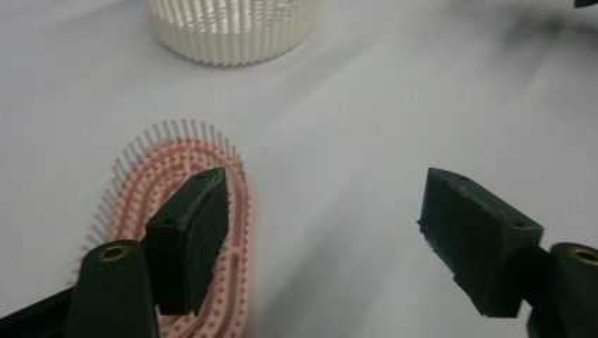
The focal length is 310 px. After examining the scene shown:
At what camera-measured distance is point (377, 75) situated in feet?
0.840

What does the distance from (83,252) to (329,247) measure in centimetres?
12.6

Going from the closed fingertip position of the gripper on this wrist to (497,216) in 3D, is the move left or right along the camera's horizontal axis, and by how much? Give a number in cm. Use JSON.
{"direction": "right", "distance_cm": 3.6}

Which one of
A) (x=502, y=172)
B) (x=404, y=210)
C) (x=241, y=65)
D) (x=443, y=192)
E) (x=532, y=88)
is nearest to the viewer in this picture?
(x=443, y=192)

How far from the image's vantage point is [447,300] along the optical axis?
0.522 feet

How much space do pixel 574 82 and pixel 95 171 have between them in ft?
1.293

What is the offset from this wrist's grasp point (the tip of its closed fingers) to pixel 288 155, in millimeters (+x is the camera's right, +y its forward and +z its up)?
(-17, 86, 16)

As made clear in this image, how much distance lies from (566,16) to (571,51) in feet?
0.248

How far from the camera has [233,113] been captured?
0.706ft

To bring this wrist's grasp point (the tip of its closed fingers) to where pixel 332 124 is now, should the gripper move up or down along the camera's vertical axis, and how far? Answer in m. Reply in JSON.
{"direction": "up", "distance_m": 0.039}

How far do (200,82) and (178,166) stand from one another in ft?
0.280

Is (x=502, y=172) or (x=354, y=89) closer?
(x=502, y=172)

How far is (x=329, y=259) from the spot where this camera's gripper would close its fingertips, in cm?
6.6

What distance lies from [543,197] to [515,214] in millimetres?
174

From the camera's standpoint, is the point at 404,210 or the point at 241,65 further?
the point at 241,65

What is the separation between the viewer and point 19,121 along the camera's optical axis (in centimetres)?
19.1

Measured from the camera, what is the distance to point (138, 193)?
6.38 inches

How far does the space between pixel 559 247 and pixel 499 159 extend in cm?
17.6

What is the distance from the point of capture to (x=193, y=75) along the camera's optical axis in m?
0.231

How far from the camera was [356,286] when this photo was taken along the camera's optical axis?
6.23 inches

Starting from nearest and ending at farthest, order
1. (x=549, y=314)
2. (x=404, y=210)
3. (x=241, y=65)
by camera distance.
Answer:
1. (x=549, y=314)
2. (x=404, y=210)
3. (x=241, y=65)

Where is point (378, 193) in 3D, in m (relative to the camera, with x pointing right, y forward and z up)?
(0.050, 0.191, -0.015)

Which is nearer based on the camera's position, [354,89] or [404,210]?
[404,210]

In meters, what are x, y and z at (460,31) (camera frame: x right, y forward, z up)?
(0.165, 0.311, 0.141)

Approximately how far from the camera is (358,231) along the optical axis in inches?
6.90

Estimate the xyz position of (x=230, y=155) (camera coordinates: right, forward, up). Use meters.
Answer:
(-0.044, 0.195, 0.009)

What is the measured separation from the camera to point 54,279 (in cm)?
14.5
